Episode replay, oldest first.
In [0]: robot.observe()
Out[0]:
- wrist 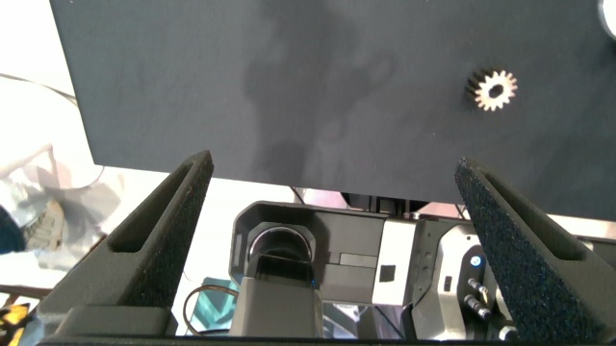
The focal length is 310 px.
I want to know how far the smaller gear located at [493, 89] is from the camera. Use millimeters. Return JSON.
{"answer_mm": 330}
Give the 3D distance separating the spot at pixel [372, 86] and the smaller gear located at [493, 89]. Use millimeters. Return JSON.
{"answer_mm": 127}
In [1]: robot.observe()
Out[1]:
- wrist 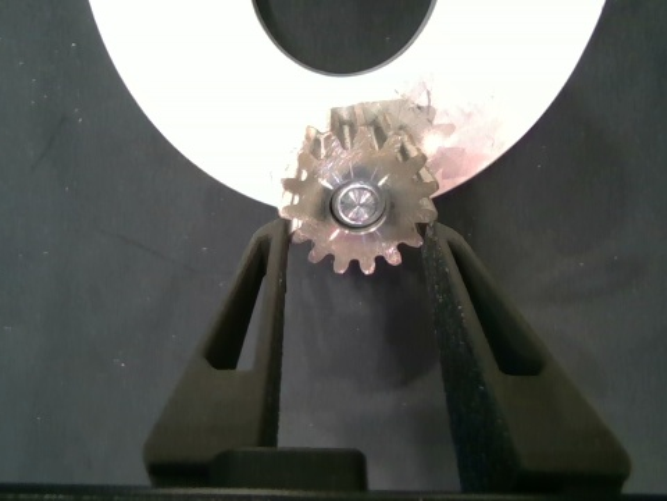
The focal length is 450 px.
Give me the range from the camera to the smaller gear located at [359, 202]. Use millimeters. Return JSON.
{"answer_mm": 115}
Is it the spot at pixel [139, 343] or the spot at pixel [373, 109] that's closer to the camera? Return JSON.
{"answer": "spot at pixel [373, 109]"}
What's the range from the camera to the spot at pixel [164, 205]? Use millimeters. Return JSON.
{"answer_mm": 153}
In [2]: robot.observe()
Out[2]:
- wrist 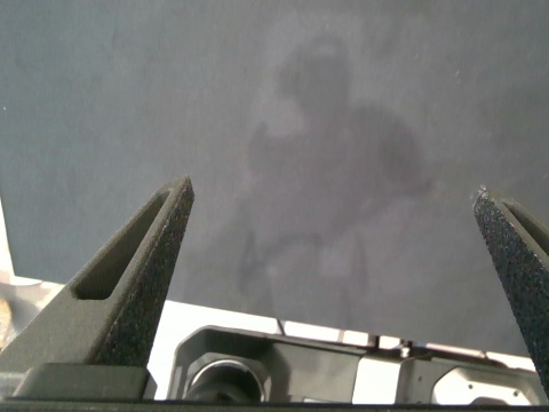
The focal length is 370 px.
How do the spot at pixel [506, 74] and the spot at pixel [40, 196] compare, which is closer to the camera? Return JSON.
{"answer": "spot at pixel [506, 74]"}
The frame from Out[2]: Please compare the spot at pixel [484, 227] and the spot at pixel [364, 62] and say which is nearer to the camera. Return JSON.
{"answer": "spot at pixel [484, 227]"}
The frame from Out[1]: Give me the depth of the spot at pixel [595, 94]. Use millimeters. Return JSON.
{"answer_mm": 137}
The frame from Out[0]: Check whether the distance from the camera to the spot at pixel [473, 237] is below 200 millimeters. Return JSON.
{"answer": false}
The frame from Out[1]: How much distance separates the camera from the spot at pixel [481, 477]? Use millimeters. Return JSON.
{"answer_mm": 81}
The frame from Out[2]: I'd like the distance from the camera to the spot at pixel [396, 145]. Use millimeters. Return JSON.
{"answer_mm": 321}
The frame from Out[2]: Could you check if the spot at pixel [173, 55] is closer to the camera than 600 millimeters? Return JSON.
{"answer": true}
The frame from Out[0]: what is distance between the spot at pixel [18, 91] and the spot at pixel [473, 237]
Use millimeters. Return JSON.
{"answer_mm": 1535}
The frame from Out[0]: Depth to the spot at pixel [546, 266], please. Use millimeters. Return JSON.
{"answer_mm": 76}
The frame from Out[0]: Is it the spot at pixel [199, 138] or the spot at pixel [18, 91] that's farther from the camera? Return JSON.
{"answer": "spot at pixel [18, 91]"}
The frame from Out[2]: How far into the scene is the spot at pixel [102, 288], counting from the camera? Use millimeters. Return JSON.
{"answer_mm": 88}
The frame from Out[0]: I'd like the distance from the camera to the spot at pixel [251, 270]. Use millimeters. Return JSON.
{"answer_mm": 353}
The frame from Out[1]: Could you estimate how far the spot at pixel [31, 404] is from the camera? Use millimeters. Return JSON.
{"answer_mm": 198}
